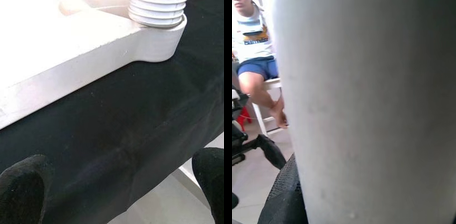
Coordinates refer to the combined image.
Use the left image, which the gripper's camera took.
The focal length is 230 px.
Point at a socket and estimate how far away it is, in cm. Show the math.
Pixel: (158, 22)
Edge pixels: (128, 14), (183, 14)
Apparent size = 183 − 128 = 55 px
Real size ≈ 5.2 cm
Depth = focal length × real size / apparent size = 230 × 5.2 / 55 = 21.7 cm
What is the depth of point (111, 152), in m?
0.175
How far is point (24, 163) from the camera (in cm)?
8.6
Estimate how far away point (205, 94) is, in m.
0.221
